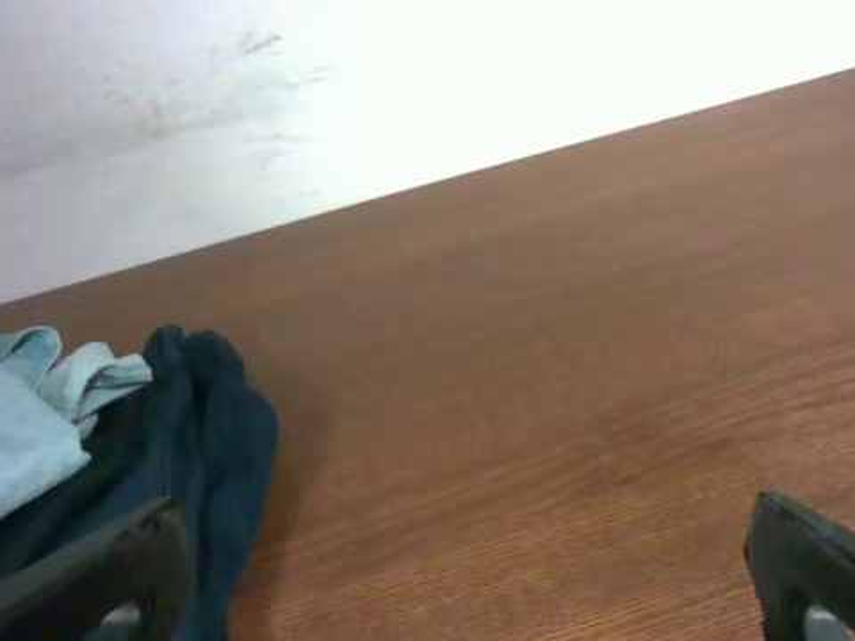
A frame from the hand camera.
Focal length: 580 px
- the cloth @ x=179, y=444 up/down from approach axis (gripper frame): Down 0.113 m
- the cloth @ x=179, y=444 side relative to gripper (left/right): Left
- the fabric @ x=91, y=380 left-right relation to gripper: Left
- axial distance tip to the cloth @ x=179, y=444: 0.164 m
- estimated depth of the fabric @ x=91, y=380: 0.300 m
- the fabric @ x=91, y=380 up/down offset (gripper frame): Down 0.087 m
